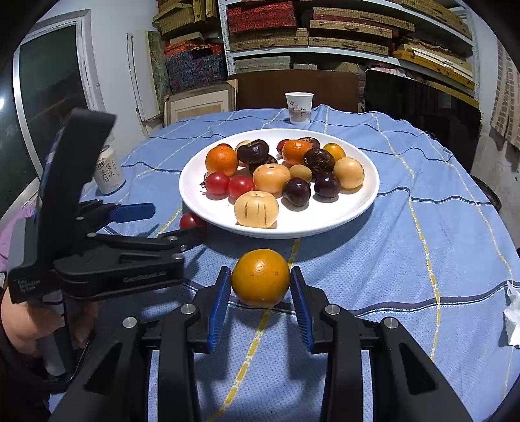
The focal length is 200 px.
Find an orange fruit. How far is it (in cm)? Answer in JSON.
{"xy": [260, 277], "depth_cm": 10.9}
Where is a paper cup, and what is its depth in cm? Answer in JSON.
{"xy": [298, 101], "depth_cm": 42.7}
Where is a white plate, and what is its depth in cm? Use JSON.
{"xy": [322, 216], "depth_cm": 20.8}
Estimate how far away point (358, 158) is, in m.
0.254
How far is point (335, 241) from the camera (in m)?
0.188
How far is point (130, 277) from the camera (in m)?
0.093
